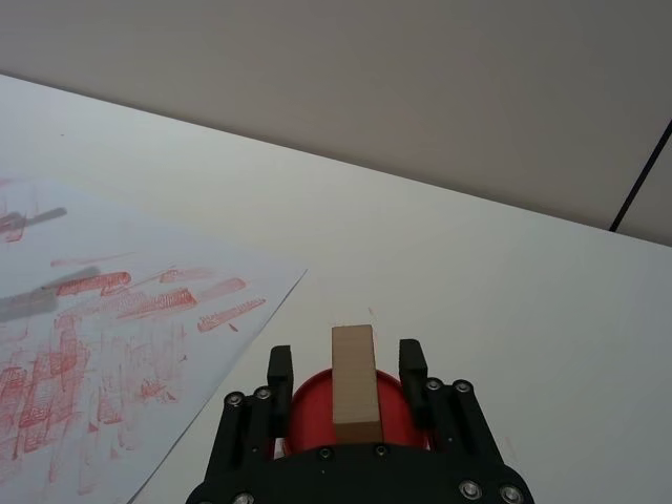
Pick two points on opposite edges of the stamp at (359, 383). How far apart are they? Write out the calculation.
Physical size ≈ 1.6 cm
Endpoints: (331, 386), (376, 382)
Apparent size = √((376 − 331)² + (386 − 382)²) = 45 px
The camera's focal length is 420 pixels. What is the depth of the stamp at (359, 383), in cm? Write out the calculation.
Depth = focal length × physical size ÷ apparent size = 420 × 1.6 ÷ 45 = 14.9 cm
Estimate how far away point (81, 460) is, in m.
0.181
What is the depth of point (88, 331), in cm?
23.4
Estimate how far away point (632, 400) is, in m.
0.217
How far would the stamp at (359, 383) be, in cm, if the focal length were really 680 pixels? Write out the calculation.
Depth = focal length × physical size ÷ apparent size = 680 × 1.6 ÷ 45 = 24.2 cm
